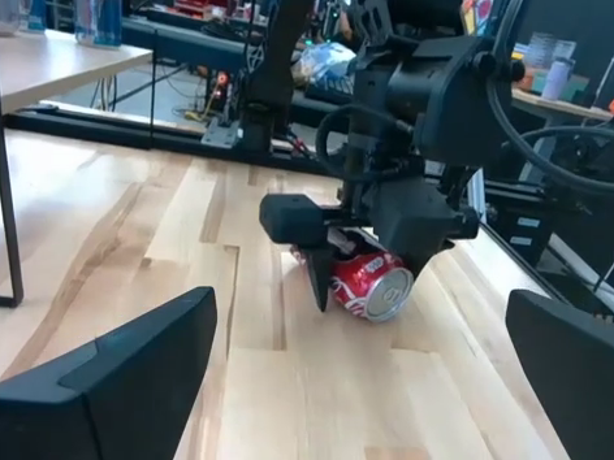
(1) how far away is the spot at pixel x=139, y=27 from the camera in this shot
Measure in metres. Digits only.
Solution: 0.891
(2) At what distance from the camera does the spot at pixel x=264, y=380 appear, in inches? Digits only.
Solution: 11.9
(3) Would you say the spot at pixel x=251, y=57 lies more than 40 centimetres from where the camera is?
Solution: yep
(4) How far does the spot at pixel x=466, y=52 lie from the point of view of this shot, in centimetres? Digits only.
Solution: 24.7
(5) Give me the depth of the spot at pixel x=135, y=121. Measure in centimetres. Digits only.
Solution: 72.0
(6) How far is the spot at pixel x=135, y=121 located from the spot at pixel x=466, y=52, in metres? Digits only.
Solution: 0.613
